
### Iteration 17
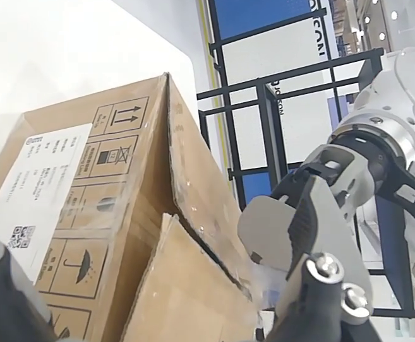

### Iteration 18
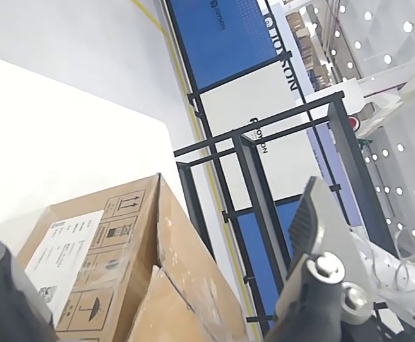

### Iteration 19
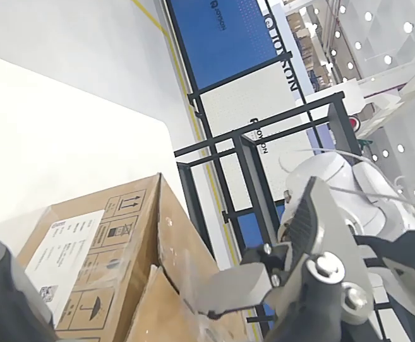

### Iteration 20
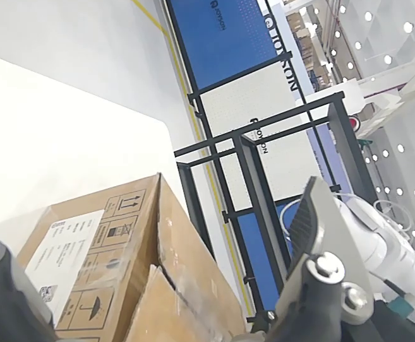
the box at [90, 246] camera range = 27 cm.
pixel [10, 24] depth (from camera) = 116 cm.
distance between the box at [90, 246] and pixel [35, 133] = 20 cm.
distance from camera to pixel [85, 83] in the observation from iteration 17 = 38 cm.
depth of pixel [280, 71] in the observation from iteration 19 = 309 cm.
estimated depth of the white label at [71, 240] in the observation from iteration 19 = 29 cm.
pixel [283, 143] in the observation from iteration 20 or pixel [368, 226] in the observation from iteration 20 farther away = Pixel [283, 143] in the observation from iteration 20.
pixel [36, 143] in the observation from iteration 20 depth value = 37 cm.
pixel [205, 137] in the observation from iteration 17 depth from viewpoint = 146 cm.
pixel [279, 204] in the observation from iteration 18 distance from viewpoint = 314 cm.
